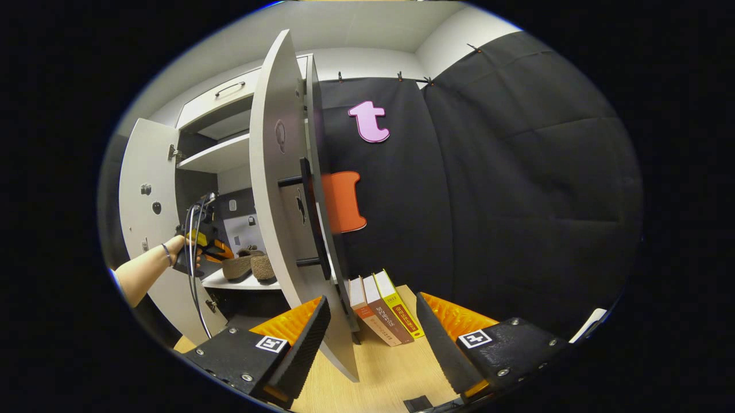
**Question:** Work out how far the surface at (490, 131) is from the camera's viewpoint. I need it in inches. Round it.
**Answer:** 26

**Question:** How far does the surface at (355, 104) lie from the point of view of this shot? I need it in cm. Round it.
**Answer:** 86

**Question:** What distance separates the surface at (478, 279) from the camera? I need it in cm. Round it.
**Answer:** 81

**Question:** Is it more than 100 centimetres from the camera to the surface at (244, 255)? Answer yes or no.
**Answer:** no

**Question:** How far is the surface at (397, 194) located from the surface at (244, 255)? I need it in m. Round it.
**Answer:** 0.74

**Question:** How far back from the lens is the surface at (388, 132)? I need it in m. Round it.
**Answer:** 0.89

